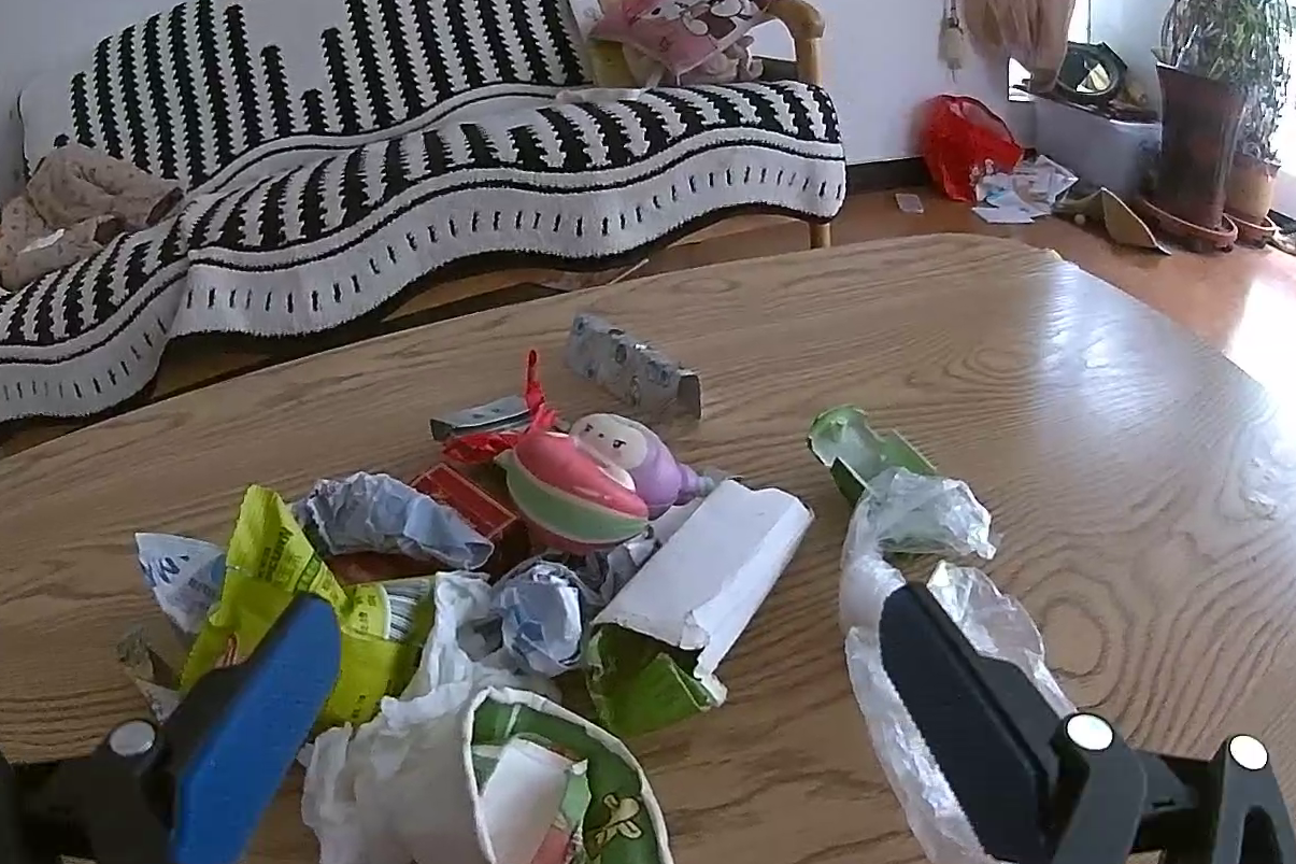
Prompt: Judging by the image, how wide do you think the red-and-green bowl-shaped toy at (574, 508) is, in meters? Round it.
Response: Approx. 0.04 m

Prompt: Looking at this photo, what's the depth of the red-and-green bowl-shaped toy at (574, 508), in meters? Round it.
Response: Approx. 0.23 m

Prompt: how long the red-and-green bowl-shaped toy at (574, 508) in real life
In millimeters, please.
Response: Approx. 53 mm

